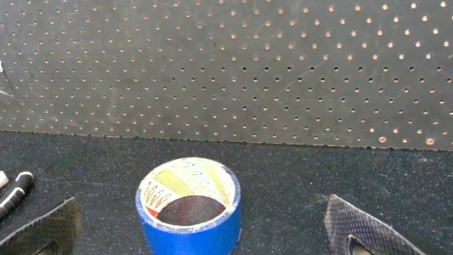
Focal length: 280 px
Q: What's the remaining forward stroke to the blue tape roll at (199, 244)?
A: 6.7 centimetres
Q: Can you confirm the jaws are lined up with the pegboard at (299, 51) to within 4.3 centimetres?
A: no
Q: Robot, how far forward along the tool axis is the pegboard from your fingertips?
A: 23.7 centimetres
